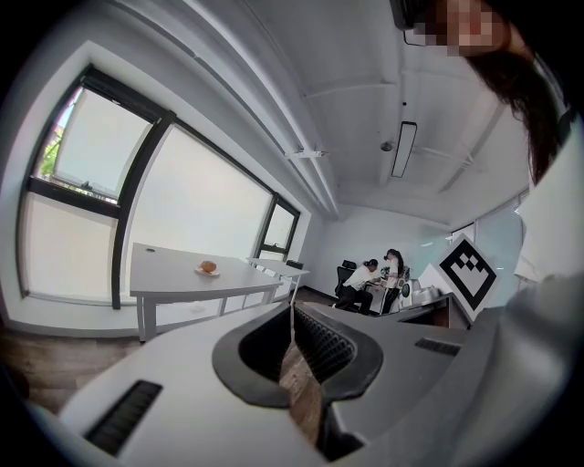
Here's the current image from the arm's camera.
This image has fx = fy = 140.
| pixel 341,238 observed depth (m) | 3.33 |
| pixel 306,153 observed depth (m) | 1.27 |
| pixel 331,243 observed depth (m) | 3.41 |
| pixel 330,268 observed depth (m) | 3.29 |
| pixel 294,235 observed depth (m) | 2.83 |
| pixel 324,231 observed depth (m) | 3.56 |
